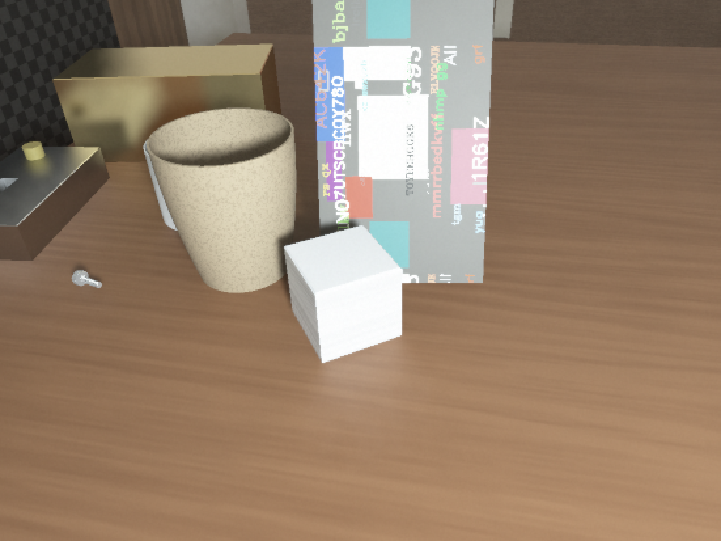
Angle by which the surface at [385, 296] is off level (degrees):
90
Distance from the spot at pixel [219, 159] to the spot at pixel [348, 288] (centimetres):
14.6
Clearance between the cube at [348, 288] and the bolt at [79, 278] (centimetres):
12.3
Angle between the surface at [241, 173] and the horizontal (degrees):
88
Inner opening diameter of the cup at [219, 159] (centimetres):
7.8
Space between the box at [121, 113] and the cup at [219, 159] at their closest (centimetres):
11.8
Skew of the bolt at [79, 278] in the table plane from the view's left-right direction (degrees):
29
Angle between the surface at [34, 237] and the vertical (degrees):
0
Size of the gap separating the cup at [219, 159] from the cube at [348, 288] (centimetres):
2.3
